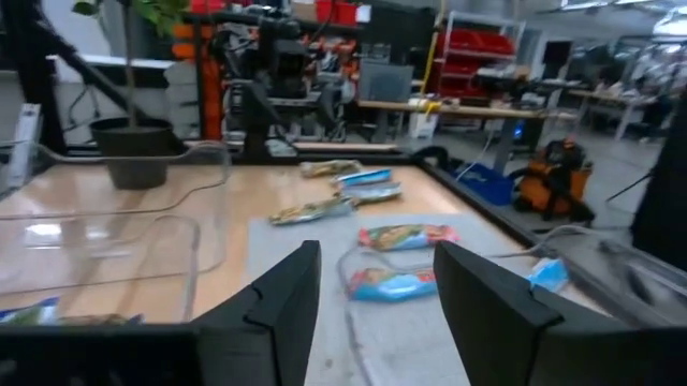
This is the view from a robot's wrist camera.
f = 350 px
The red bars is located 0.369 meters from the end effector's fingertips.
